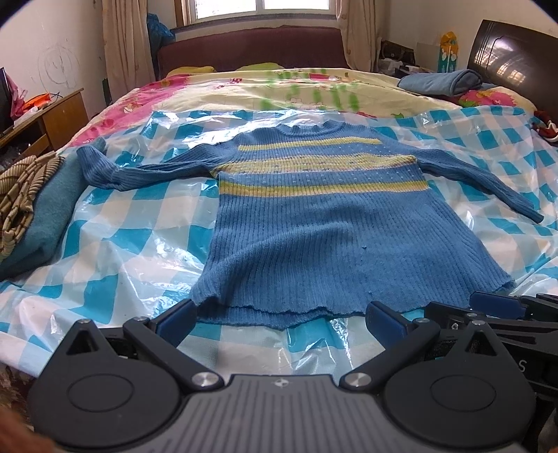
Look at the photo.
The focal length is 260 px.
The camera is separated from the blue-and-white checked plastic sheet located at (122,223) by 30.6 cm.
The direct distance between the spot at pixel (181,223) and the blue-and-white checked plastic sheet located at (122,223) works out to 9.4 cm.
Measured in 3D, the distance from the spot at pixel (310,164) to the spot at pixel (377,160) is 12.0 cm.
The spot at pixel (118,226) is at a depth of 30.1 cm.
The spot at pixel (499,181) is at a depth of 36.8 cm.
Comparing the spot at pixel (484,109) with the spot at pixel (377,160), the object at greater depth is the spot at pixel (484,109).
